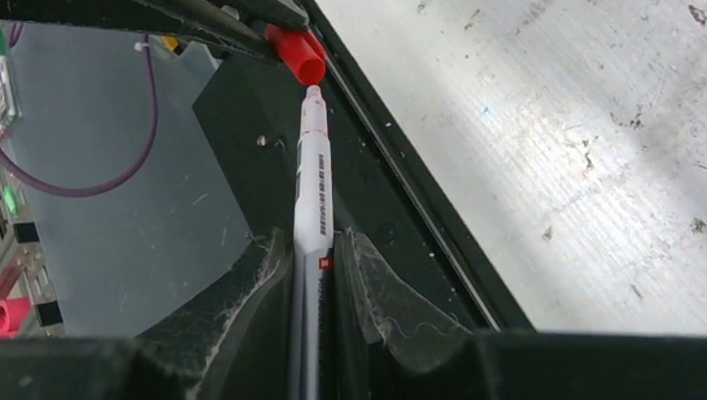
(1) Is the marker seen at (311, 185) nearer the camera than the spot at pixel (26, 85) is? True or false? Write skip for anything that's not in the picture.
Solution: True.
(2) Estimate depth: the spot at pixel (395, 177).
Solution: 37.2 cm.
